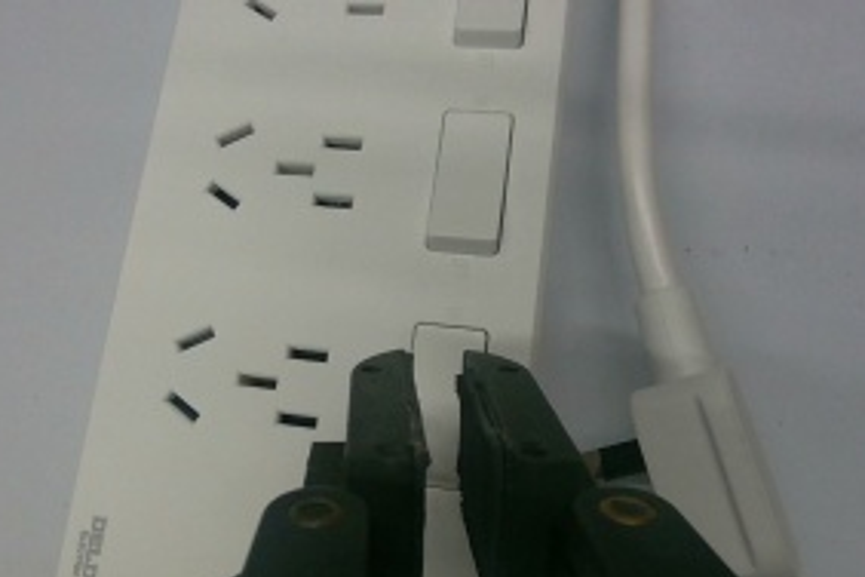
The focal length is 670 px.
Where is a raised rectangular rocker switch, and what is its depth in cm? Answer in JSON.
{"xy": [470, 179], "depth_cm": 12.9}
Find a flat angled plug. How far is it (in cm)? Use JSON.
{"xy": [716, 474], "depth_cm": 10.4}
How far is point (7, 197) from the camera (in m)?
0.175
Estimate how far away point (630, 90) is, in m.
0.135
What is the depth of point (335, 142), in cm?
13.6
